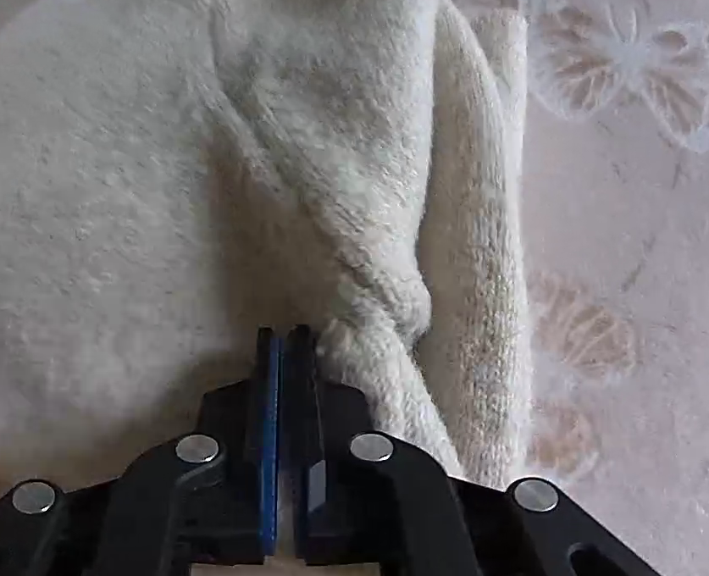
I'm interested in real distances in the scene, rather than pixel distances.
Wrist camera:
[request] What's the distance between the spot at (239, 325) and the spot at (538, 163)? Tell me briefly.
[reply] Around 13.0cm, point to point.
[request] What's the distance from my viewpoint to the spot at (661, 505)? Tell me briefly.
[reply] 14.3cm or so.
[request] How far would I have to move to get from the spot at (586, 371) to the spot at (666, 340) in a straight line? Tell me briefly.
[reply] approx 3.3cm
